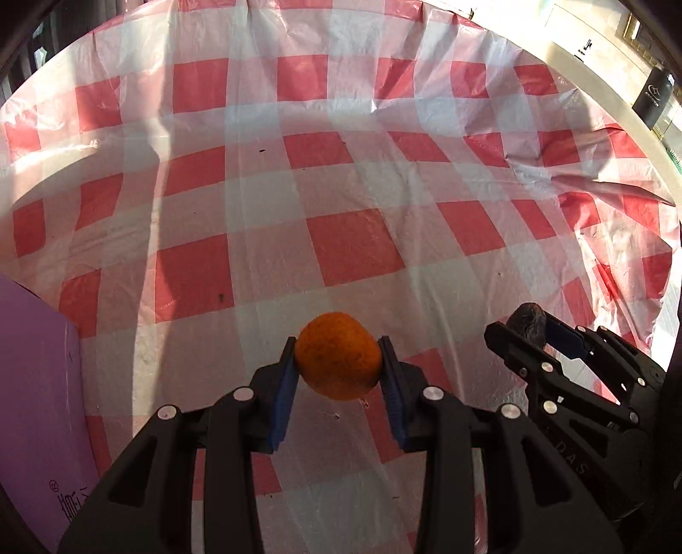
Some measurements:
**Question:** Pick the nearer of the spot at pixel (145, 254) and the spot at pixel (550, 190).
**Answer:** the spot at pixel (145, 254)

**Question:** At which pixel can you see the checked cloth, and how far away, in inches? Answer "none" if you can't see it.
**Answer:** (341, 170), 8 inches

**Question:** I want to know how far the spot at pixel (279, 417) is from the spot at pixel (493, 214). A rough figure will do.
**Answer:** 10 inches

